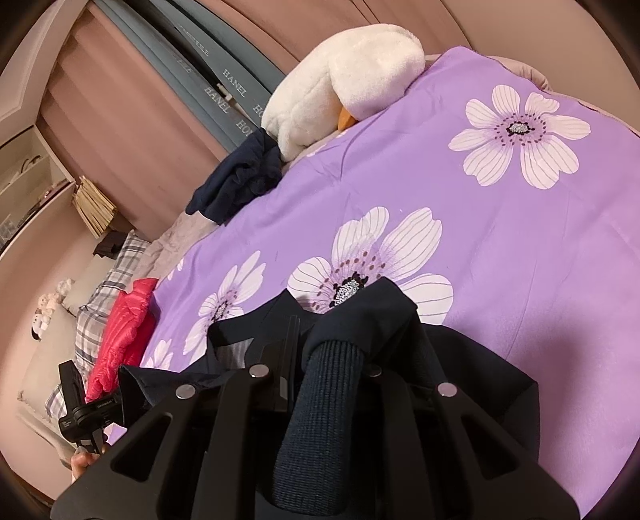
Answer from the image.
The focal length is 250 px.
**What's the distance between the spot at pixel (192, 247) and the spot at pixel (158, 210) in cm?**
103.6 centimeters

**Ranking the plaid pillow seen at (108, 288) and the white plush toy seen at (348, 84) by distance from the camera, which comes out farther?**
the plaid pillow

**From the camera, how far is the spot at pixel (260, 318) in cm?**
29.0 centimeters

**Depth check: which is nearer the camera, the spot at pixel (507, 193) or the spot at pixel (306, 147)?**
the spot at pixel (507, 193)

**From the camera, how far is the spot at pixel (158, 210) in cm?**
138.2 centimeters

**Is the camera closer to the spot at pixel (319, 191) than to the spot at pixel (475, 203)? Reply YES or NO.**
NO

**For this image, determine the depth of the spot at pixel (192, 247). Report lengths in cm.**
66.5 centimeters

